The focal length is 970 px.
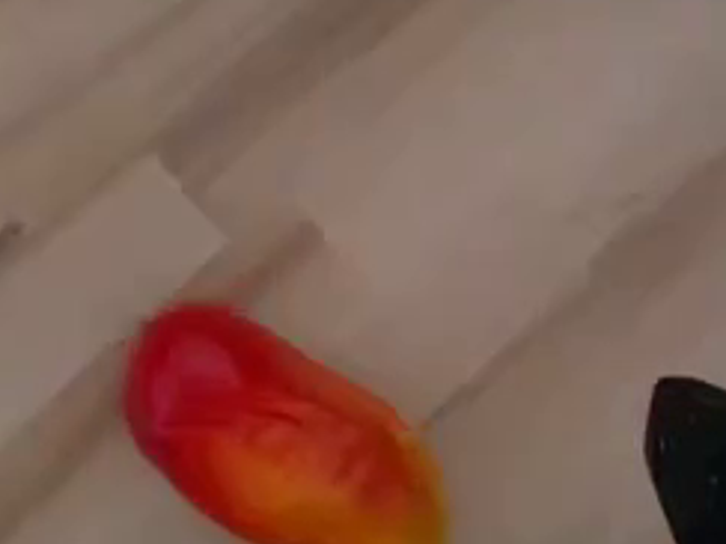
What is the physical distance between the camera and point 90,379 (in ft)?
1.065

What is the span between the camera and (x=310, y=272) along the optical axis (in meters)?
0.339

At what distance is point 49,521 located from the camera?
12.75 inches

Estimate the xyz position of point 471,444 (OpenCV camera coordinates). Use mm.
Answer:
(37, 62, 355)

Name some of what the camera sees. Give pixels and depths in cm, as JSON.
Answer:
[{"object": "red-to-orange pepper", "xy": [287, 450], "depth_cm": 28.6}]

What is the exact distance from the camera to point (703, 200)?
368 mm

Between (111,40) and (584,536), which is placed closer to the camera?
(111,40)

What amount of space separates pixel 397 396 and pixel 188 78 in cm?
13.4

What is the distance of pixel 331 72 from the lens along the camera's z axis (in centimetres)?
33.7

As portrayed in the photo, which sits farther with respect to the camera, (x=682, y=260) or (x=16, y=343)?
(x=682, y=260)

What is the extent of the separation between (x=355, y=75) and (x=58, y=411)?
156mm

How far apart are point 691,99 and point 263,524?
0.217 meters

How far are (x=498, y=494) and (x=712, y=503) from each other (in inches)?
10.32

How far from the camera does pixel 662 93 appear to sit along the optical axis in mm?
363

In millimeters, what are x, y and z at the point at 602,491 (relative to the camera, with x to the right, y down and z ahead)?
(86, 80, 366)

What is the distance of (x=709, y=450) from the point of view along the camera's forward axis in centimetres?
10.3

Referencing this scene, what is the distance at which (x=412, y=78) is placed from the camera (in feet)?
1.127

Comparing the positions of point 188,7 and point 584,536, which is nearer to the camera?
point 188,7
